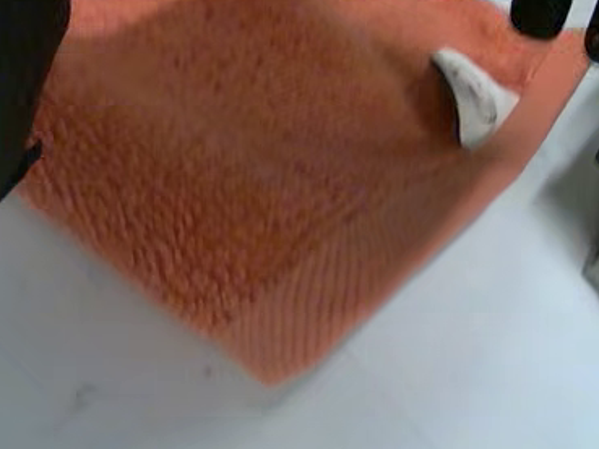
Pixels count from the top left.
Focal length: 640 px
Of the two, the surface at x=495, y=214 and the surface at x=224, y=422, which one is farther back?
The surface at x=495, y=214
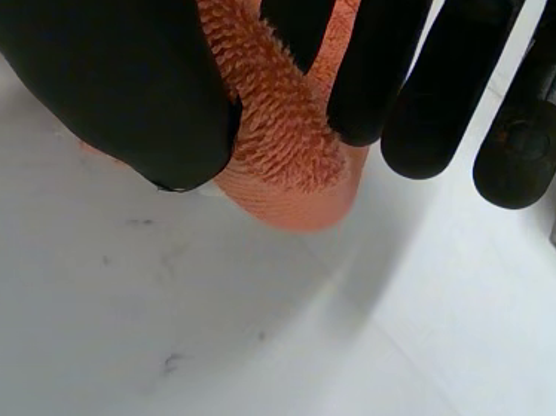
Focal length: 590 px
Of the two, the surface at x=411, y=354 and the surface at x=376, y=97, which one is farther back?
The surface at x=411, y=354
